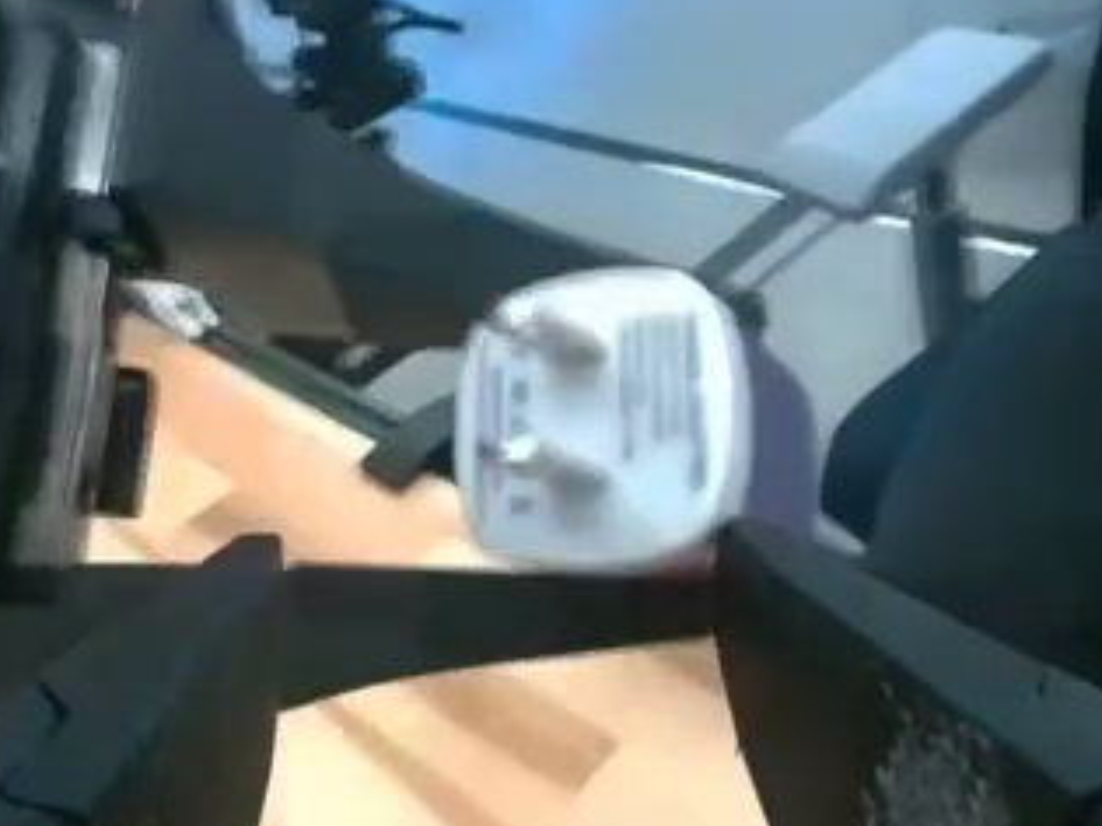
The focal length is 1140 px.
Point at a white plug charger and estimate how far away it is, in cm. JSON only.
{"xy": [603, 446], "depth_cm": 11.1}
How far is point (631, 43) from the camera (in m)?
3.010
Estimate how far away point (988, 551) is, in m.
0.737
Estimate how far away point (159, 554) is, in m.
0.471
